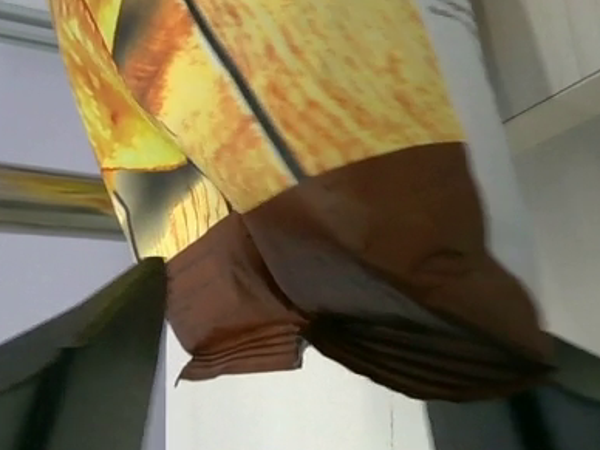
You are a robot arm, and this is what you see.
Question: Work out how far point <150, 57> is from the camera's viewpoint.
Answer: About 4.4 inches.

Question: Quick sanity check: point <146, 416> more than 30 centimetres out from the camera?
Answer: No.

